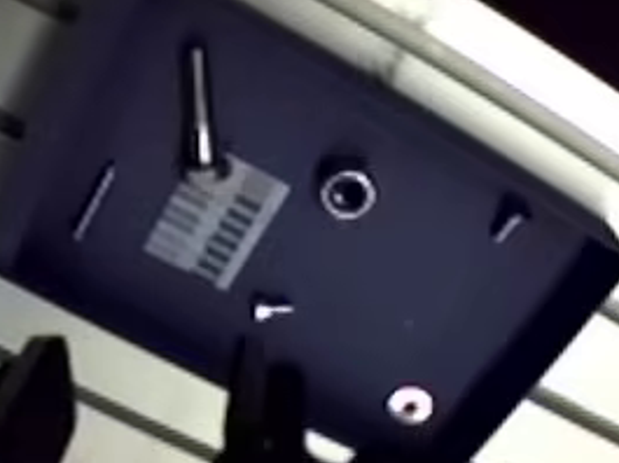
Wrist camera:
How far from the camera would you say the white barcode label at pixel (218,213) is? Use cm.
Estimated at 33.2 cm.
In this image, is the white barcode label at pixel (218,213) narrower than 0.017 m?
no
